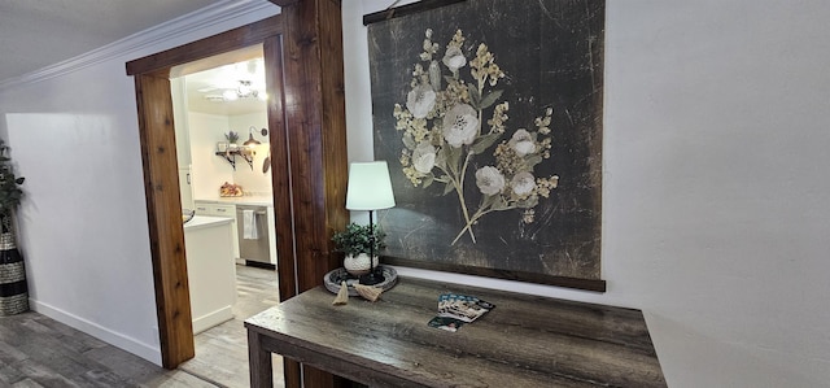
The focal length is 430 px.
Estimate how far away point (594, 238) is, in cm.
155.1
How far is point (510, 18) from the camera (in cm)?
162.2
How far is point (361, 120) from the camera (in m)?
2.00
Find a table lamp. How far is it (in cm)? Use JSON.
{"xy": [370, 200], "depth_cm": 173.2}
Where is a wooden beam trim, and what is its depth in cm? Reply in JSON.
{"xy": [164, 222], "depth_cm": 267.8}
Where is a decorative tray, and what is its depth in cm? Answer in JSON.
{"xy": [352, 279], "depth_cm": 185.3}
